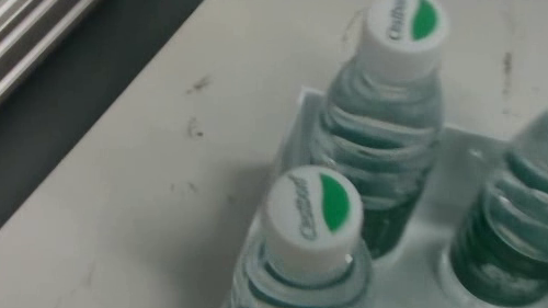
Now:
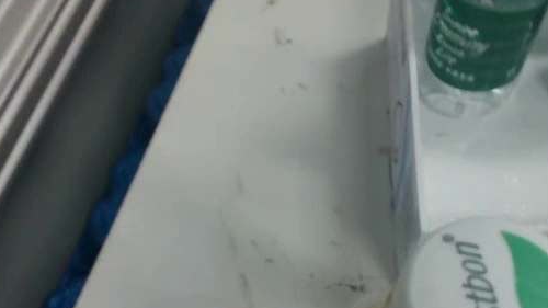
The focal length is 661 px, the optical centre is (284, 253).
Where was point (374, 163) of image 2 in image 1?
[229, 295]
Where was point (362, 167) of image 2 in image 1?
[216, 295]
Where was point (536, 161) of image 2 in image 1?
out of view
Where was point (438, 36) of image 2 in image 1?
hidden
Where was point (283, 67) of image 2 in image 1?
[182, 162]
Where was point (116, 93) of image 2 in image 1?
[70, 110]
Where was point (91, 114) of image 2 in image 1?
[33, 128]
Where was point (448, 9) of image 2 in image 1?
hidden
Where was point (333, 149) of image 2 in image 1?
[196, 267]
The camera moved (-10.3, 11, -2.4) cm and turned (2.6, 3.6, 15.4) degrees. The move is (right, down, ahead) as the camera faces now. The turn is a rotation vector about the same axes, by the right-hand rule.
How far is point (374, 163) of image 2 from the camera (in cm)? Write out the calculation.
Same point in image 1: (229, 295)
Lens distortion: small
With the camera's turn undone = (229, 295) rotated by (-2.6, -3.6, -15.4) degrees = (204, 344)
Disparity in y = 344 − 163 = 181 px
Pixels from centre = 344 − 253 = 91 px
Depth = (focal length × move down − pixels from centre × move ahead) ÷ disparity = (661 × 11 − 91 × (-2.4)) ÷ 181 = (7271 − (-218.4)) ÷ 181 = 7489.4 ÷ 181 = 41.4 cm
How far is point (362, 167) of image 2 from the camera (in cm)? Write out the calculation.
Same point in image 1: (216, 295)
Lens distortion: small
With the camera's turn undone = (216, 295) rotated by (-2.6, -3.6, -15.4) degrees = (192, 348)
Disparity in y = 348 − 167 = 181 px
Pixels from centre = 348 − 253 = 95 px
Depth = (focal length × move down − pixels from centre × move ahead) ÷ disparity = (661 × 11 − 95 × (-2.4)) ÷ 181 = (7271 − (-228)) ÷ 181 = 7499 ÷ 181 = 41.4 cm
